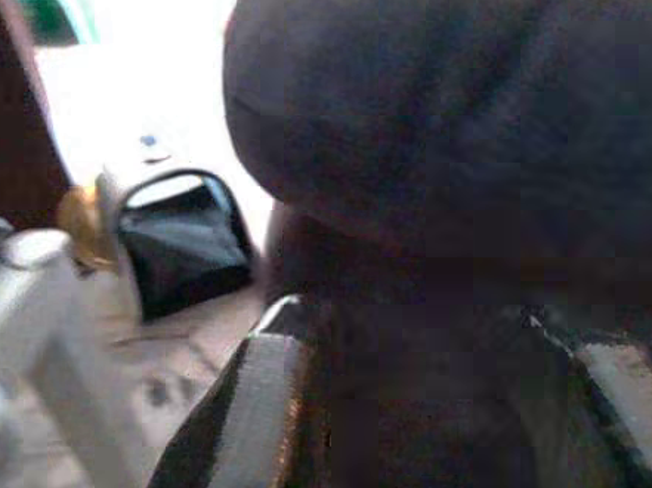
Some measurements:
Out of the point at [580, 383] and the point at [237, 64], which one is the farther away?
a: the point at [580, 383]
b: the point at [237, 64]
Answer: b
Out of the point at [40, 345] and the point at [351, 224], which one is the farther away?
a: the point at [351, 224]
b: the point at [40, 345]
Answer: b
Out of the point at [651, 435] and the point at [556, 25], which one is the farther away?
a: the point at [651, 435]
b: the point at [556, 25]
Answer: b
